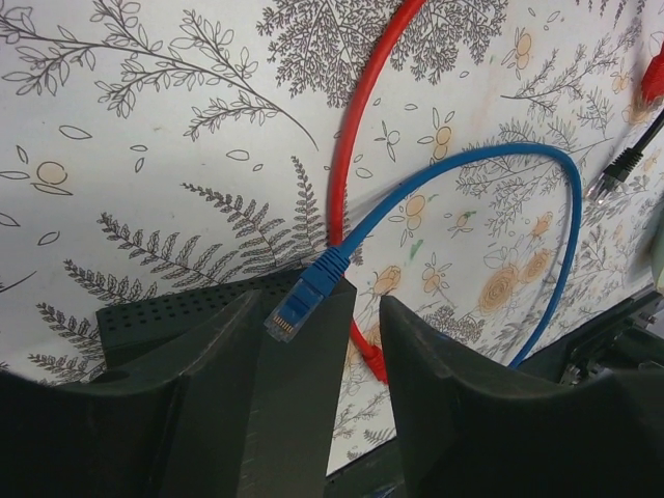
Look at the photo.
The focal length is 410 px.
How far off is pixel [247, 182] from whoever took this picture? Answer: 15.5 cm
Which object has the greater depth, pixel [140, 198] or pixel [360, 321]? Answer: Pixel [360, 321]
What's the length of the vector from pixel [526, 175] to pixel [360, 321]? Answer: 13.7 cm
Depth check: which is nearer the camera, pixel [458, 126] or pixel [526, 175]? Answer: Pixel [458, 126]
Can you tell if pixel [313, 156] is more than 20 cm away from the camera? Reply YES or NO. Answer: NO
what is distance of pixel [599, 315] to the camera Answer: 44.4 cm
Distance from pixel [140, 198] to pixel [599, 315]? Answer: 48.5 cm
